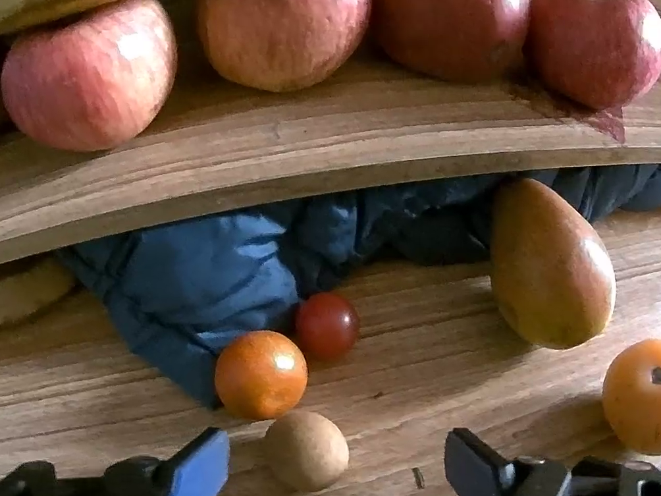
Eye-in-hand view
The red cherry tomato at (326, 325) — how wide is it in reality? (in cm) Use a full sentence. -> The width across the red cherry tomato at (326, 325) works out to 2.5 centimeters.
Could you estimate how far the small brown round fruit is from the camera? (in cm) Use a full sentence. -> From where the picture was taken, the small brown round fruit is about 15.9 centimeters away.
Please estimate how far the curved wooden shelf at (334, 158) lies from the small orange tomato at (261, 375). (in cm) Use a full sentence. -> Measured in 3D, the distance from the curved wooden shelf to the small orange tomato at (261, 375) is 7.9 centimeters.
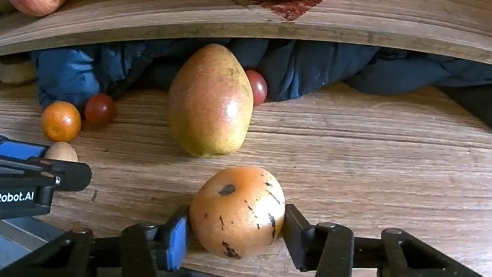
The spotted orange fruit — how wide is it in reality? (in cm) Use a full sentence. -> The width across the spotted orange fruit works out to 4.4 centimeters.
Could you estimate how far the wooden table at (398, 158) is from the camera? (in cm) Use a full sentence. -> From where the picture was taken, the wooden table is about 18.4 centimeters away.
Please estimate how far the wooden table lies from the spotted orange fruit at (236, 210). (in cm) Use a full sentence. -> Measured in 3D, the distance from the wooden table to the spotted orange fruit is 12.4 centimeters.
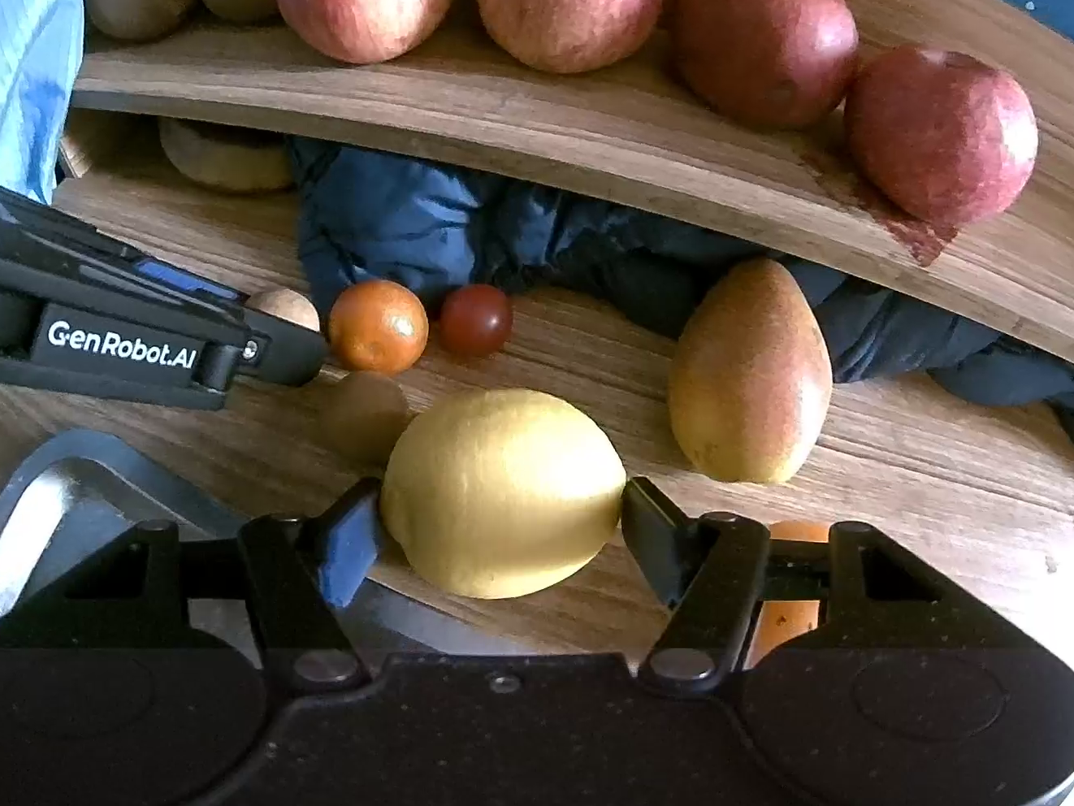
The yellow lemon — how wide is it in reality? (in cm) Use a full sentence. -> The width across the yellow lemon works out to 5.4 centimeters.
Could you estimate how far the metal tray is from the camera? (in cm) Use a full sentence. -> From where the picture was taken, the metal tray is about 16.9 centimeters away.
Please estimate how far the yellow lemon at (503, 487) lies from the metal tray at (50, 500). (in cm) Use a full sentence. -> Measured in 3D, the distance from the yellow lemon to the metal tray is 17.2 centimeters.
